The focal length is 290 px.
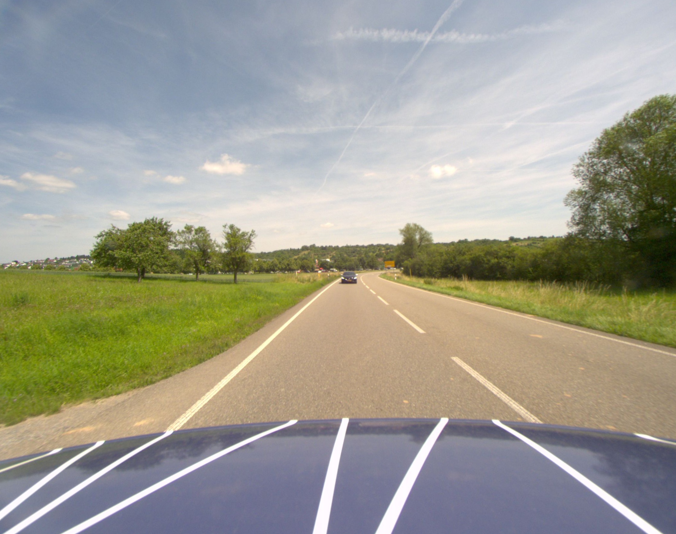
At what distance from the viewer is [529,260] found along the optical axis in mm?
40300

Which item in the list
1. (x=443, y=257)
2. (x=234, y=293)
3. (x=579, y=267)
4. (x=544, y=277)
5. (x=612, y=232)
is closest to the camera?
(x=234, y=293)

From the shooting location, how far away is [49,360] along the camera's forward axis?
553cm

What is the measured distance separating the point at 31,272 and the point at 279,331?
126 ft

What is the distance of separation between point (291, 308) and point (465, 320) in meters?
7.32

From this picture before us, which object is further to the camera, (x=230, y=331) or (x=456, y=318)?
(x=456, y=318)

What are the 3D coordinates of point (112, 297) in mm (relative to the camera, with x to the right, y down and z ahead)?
(-9591, 1308, 12739)

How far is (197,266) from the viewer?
3269cm

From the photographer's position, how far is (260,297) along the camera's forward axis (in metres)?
17.7

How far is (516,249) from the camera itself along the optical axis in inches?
1725

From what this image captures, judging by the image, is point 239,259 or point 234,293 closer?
point 234,293

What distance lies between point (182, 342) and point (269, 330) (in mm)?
2283

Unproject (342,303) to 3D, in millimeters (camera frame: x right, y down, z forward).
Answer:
(264, 1798, 14219)

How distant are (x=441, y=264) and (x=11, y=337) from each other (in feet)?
207

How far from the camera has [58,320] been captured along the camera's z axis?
26.3 feet

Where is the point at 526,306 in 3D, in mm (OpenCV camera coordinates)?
(8105, 1687, 12284)

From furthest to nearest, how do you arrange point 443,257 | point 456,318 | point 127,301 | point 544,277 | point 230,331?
1. point 443,257
2. point 544,277
3. point 127,301
4. point 456,318
5. point 230,331

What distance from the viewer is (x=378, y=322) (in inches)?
362

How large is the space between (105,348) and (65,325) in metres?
1.05

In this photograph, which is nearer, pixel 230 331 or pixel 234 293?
pixel 230 331

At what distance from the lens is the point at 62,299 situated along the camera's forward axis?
11244 millimetres

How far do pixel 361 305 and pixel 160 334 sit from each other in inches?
330

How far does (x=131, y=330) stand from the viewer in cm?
756
